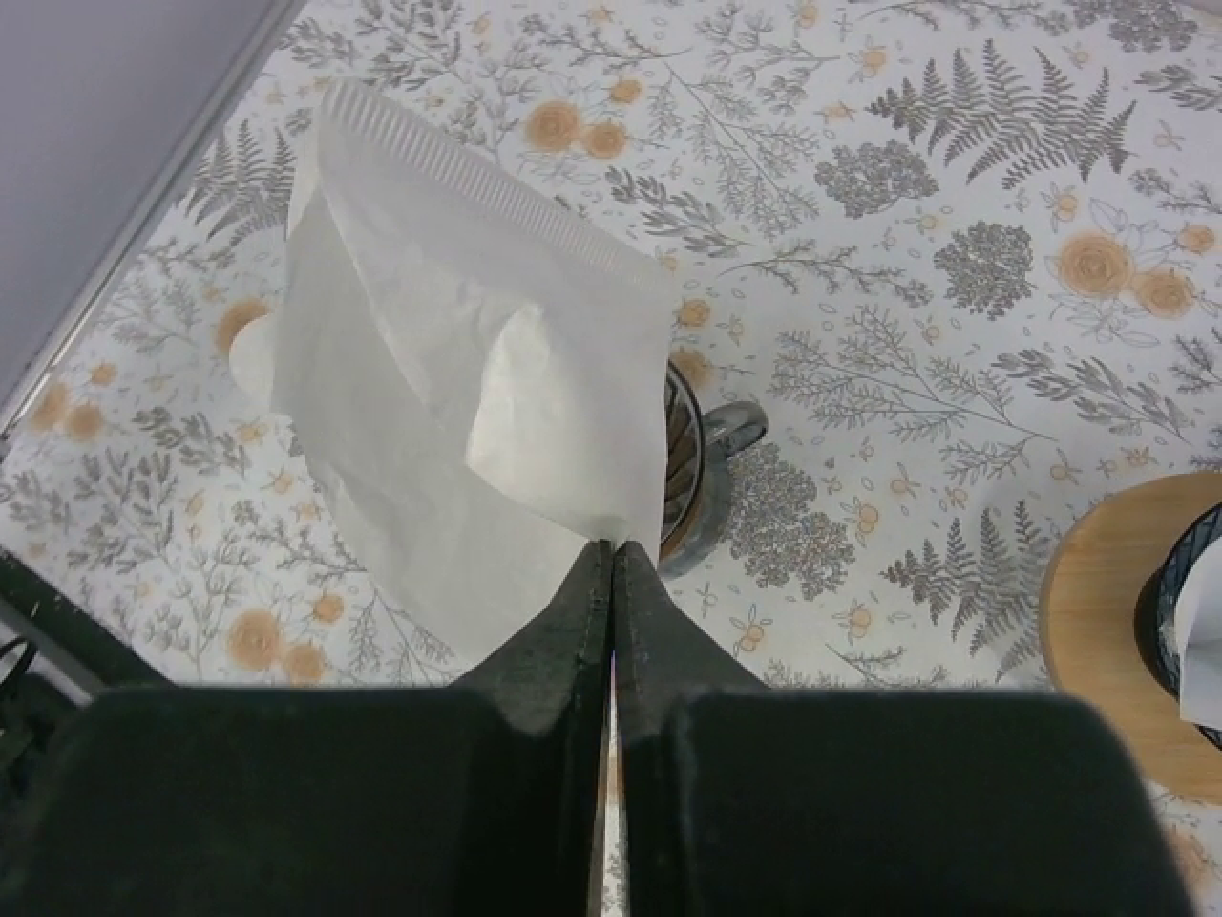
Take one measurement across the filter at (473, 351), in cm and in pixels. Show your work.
Physical span ≈ 10.2 cm
Edges: (453, 649), (486, 161)
Span in pixels = √((486 - 453)² + (649 - 161)²) = 489 px
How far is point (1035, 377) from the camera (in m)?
0.435
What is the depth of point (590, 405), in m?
0.142
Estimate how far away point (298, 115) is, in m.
0.564
